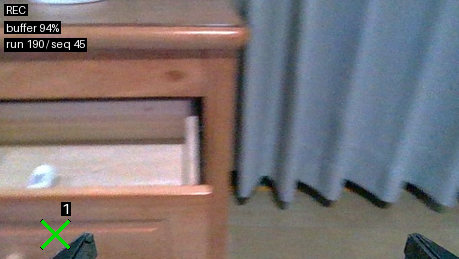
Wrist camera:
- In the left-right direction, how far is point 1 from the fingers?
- 17.1 cm left
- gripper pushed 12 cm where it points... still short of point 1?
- yes
